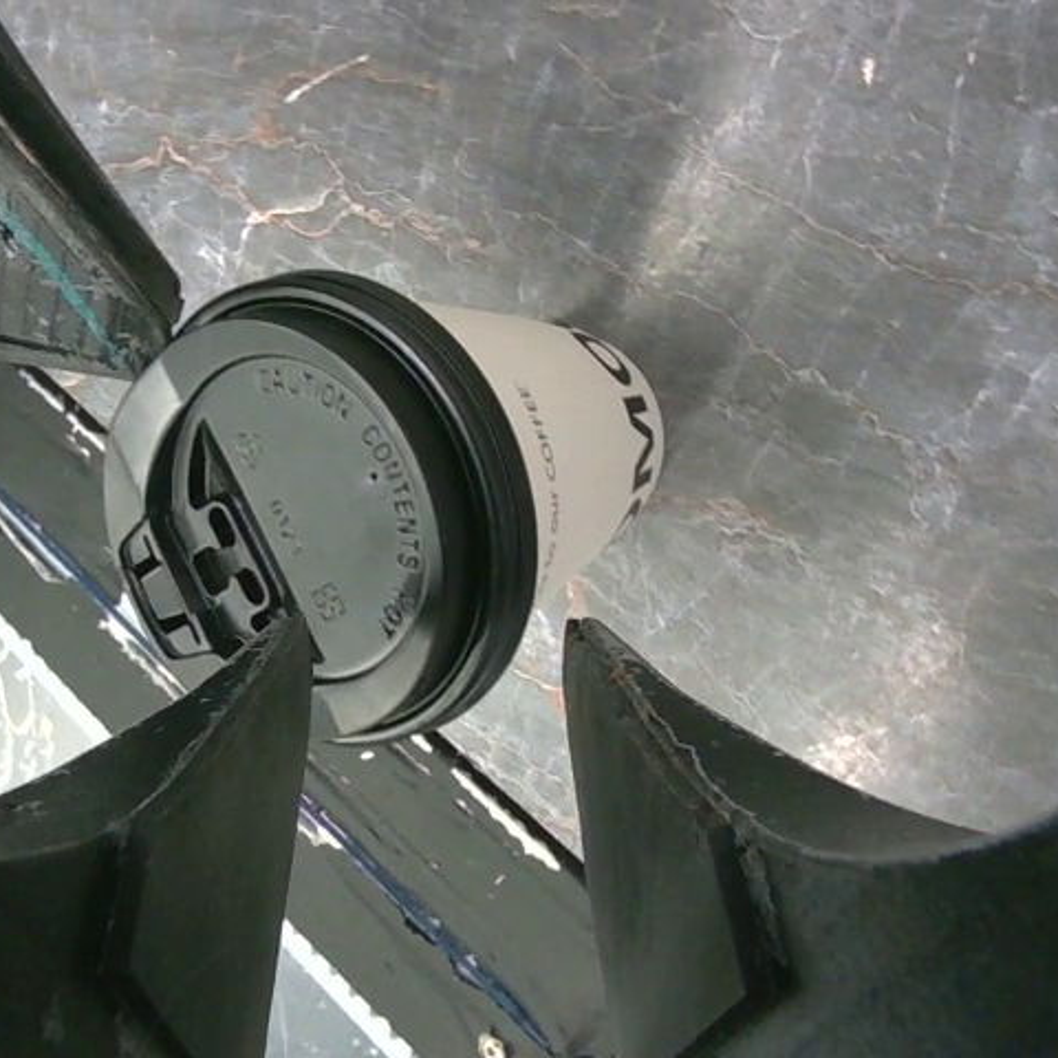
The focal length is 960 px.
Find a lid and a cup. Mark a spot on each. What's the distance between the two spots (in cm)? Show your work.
Lid: pixel (289, 501), depth ≈ 16.7 cm
Cup: pixel (389, 452), depth ≈ 15.2 cm
Gap across the image ≈ 2.0 cm
Depth gap = 16.7 − 15.2 = 1.5 cm
Total distance = √(gap across the image² + depth gap²) = √(2.0² + 1.5²) = 2.5 cm
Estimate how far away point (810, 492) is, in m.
0.239
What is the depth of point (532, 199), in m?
0.262
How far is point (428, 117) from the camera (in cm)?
27.3
